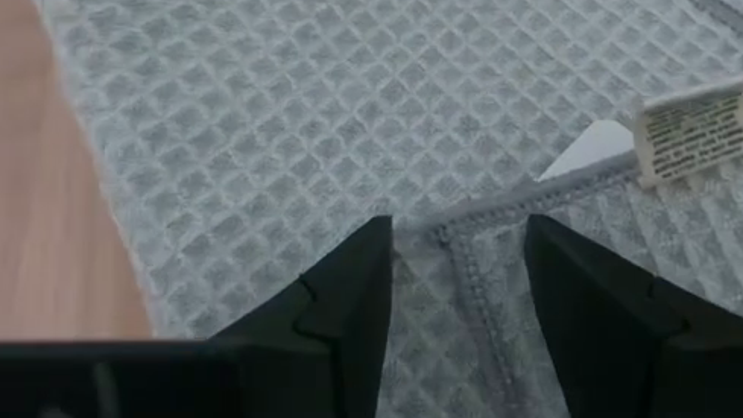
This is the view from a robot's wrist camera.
wrist-cam TCP alignment to the white label seen at 699,137	58 mm right / 19 mm up
the grey towel seen at 307,75 horizontal side vs hand	left
the grey towel seen at 307,75 vertical alignment error from the gripper axis, hand camera	31 mm up
TCP to the grey towel seen at 307,75 along tool axis	32 mm
TCP to the white label seen at 699,137 along tool axis	15 mm
